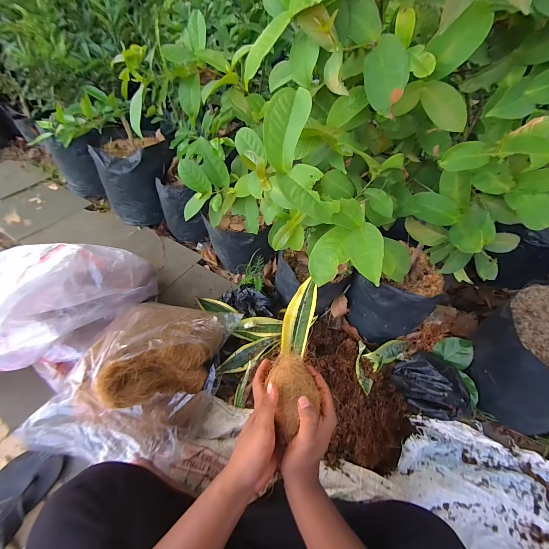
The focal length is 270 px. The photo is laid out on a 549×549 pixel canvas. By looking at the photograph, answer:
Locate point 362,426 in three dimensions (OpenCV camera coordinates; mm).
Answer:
(189, 329, 551)

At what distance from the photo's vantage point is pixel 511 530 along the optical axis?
0.480m

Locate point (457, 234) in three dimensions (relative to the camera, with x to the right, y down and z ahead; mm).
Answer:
(280, -59, 408)

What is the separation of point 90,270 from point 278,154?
577 millimetres

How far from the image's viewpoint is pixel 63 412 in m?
0.505

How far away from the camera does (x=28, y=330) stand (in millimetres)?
604

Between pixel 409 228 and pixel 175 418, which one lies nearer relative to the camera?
pixel 409 228

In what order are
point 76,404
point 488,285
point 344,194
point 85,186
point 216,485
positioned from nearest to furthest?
point 216,485
point 344,194
point 76,404
point 488,285
point 85,186

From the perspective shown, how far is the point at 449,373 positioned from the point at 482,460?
0.613 ft

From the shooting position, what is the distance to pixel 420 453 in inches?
21.91

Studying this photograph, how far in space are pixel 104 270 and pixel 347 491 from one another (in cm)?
74.1

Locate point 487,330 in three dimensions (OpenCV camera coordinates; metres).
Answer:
(0.468, 0.125, 0.569)

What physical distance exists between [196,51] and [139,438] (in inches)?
27.10

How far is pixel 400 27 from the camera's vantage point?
0.284m

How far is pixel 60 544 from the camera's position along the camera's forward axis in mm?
302

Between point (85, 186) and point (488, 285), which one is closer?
point (488, 285)

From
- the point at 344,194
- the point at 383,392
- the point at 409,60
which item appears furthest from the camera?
the point at 383,392

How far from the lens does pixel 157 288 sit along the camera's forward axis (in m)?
0.848

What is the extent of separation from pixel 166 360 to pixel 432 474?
1.997 ft

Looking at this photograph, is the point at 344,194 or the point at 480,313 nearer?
the point at 344,194

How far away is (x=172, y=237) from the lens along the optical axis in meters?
1.057

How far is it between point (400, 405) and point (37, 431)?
0.754 metres

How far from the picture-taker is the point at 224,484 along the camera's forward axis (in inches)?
11.97
